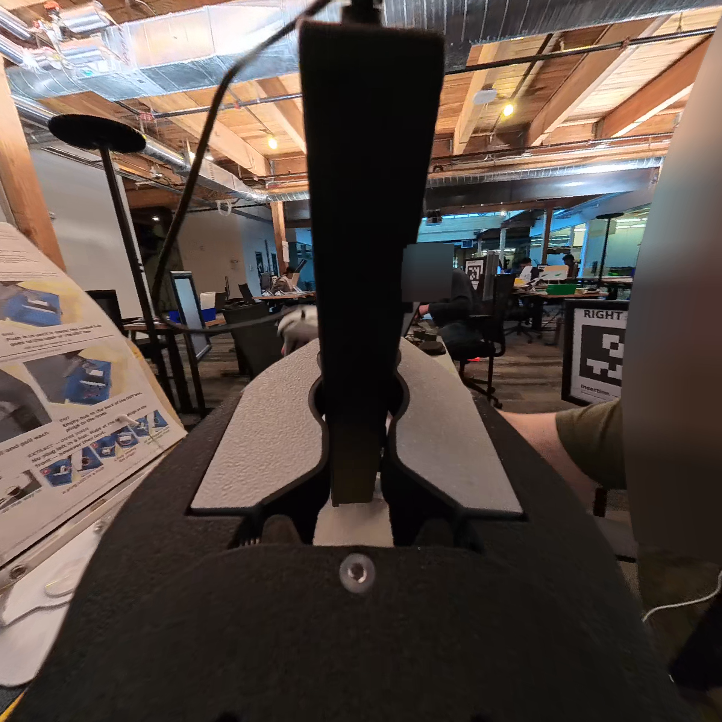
is the long dark USB hub @ (367, 195) more distant from the lens than the black floor lamp @ (97, 132)
True or false?
False
What's the range from the camera to point (528, 74)?
~12.2 ft
camera distance: point (536, 373) less than point (537, 97)? True or false?
True
Estimate depth: the framed marker sign @ (598, 351).
~2.6 ft
How far does the camera sit from point (268, 132)?
~16.0 ft
